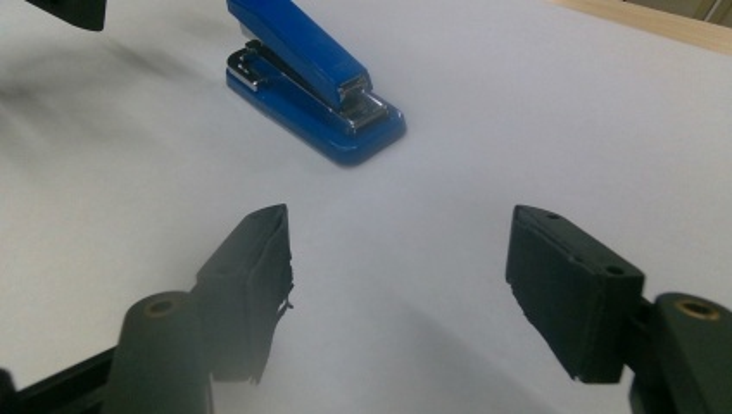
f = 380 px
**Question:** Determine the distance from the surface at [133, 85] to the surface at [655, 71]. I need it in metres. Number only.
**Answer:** 0.356

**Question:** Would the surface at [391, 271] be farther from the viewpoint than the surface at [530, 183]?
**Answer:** no

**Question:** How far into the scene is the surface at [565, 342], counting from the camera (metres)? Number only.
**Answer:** 0.076

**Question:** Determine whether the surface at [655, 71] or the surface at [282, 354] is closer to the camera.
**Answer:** surface at [282, 354]

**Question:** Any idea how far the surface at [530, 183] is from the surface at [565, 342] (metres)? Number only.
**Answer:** 0.125

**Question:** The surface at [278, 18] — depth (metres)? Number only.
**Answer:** 0.205

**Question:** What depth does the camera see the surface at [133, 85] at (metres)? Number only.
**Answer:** 0.264

